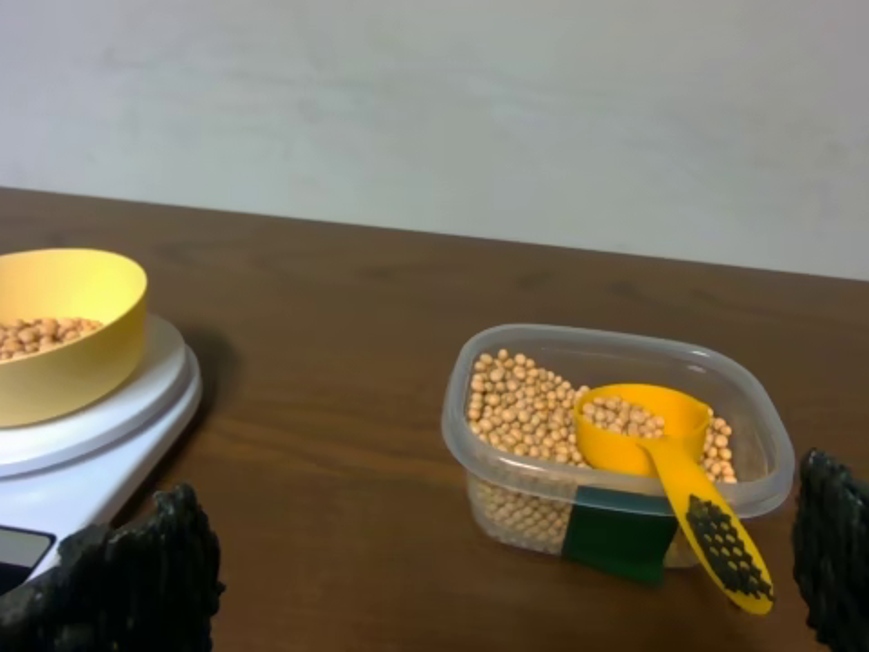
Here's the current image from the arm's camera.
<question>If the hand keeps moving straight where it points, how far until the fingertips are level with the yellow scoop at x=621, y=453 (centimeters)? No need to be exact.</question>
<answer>15 cm</answer>
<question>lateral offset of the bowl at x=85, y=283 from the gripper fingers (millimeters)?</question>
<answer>237 mm left</answer>
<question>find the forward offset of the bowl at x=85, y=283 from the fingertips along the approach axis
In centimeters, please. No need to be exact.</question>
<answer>25 cm</answer>
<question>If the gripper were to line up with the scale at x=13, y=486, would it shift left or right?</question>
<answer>Left</answer>
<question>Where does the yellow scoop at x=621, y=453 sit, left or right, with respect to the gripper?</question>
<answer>Right</answer>
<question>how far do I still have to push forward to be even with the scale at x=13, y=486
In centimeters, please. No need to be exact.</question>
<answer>14 cm</answer>
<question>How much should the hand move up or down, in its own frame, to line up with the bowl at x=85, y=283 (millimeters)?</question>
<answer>50 mm down</answer>
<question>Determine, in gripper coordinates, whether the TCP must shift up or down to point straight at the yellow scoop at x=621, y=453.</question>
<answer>Down</answer>
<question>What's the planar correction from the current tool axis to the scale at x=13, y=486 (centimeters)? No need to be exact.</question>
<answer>22 cm left, 11 cm down</answer>
